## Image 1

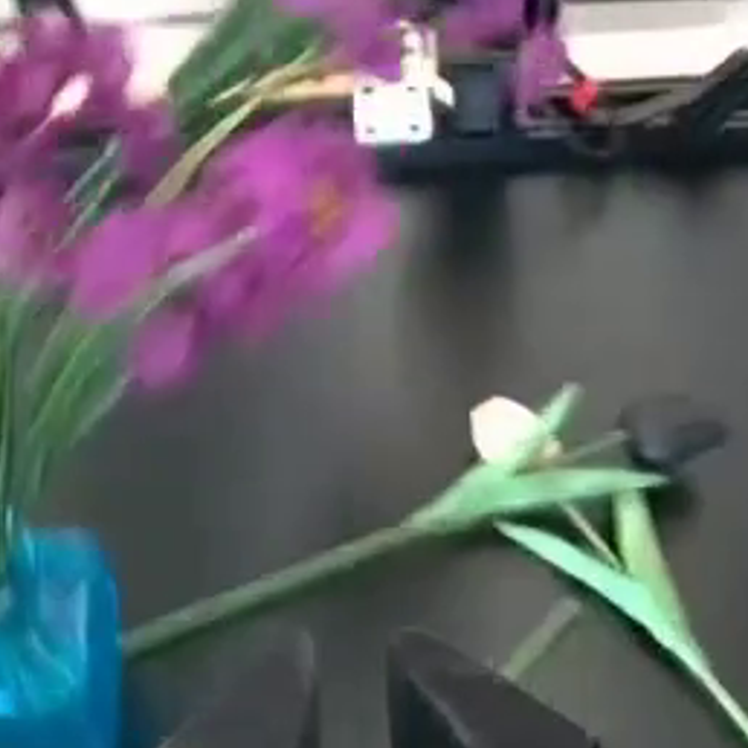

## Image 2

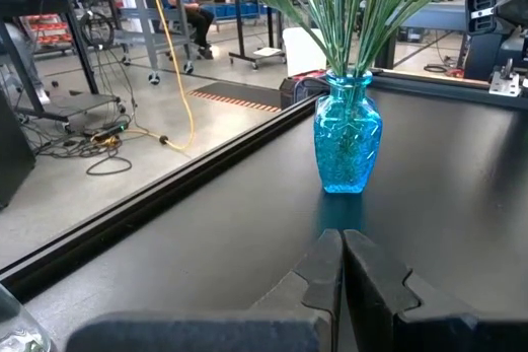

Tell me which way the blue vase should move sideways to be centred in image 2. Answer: left
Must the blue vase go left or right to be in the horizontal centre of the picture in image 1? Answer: right
